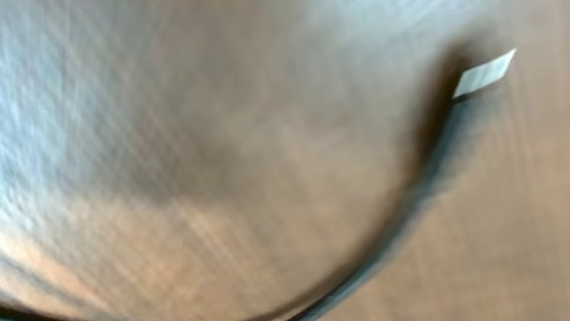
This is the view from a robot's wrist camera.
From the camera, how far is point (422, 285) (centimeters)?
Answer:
15.9
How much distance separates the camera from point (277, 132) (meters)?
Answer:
0.119
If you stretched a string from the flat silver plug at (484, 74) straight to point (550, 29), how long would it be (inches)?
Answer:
0.6
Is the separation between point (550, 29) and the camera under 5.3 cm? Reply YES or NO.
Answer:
NO
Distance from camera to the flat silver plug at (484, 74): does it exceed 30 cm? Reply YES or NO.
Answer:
NO
